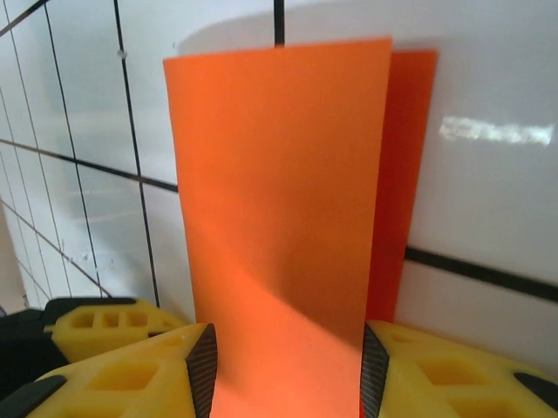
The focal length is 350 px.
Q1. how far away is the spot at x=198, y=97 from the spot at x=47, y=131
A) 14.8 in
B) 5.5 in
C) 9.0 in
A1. C

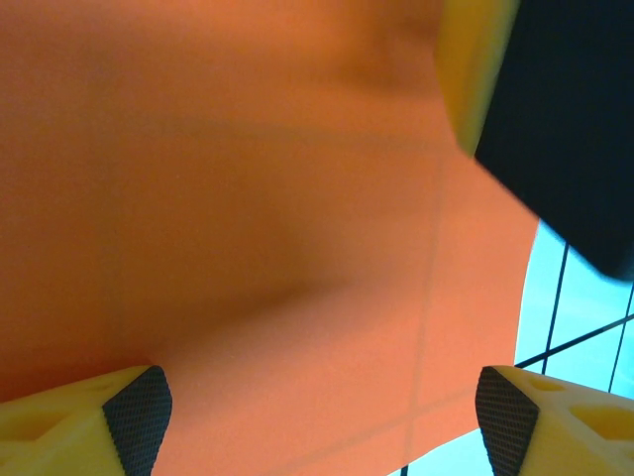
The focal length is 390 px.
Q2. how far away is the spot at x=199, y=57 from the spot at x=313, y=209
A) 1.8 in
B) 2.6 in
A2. A

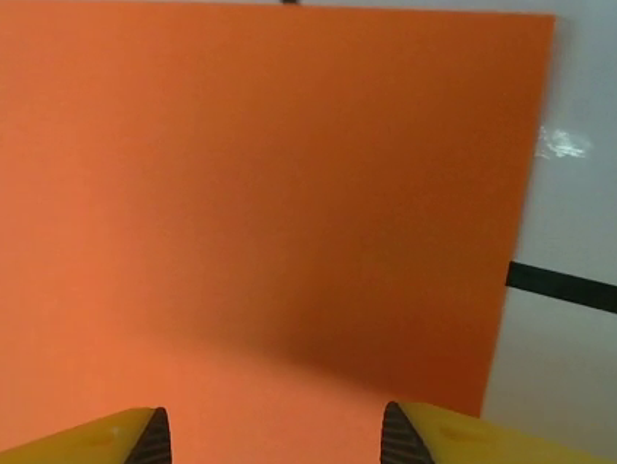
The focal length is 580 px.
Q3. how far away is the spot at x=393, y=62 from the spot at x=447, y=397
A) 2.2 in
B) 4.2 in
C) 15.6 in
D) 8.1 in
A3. A

